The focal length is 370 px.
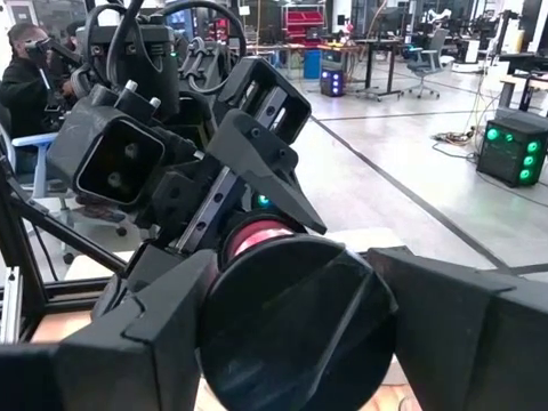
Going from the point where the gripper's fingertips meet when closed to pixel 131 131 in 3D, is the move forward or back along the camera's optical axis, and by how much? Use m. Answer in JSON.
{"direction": "forward", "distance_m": 0.089}

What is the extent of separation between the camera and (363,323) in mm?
89

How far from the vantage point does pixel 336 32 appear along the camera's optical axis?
6.062m

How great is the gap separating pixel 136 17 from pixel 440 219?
9.331 feet

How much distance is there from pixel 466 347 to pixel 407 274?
22mm

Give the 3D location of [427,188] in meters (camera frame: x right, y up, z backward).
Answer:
(1.307, 0.143, -3.213)

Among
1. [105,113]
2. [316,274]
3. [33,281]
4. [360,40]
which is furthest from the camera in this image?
[360,40]

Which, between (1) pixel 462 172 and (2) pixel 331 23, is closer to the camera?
(1) pixel 462 172

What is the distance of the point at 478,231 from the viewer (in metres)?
2.600

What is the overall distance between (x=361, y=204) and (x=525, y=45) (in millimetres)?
2346

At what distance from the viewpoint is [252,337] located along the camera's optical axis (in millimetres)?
85

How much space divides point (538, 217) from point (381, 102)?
3658 millimetres

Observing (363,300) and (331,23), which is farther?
(331,23)

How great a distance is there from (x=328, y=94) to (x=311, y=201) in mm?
4000

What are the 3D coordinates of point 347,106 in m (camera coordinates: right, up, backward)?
(1.139, 1.539, -5.816)

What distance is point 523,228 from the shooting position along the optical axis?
262.9 centimetres

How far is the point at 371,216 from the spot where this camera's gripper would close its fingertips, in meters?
2.784

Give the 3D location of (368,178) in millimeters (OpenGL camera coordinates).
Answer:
(860, 248, -3446)

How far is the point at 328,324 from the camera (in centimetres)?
8.8

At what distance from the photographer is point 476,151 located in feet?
13.220

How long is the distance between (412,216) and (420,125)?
2.731m

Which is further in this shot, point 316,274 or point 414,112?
point 414,112

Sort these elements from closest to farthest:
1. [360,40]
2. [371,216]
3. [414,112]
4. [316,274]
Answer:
[316,274] → [371,216] → [414,112] → [360,40]

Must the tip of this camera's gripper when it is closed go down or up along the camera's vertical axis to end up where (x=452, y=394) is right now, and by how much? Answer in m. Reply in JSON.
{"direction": "down", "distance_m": 0.017}

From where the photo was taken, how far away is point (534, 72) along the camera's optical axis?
331.0cm

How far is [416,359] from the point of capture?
81 mm

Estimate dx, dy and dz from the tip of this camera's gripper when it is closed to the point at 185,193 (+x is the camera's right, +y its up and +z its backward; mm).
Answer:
(-59, 25, -110)
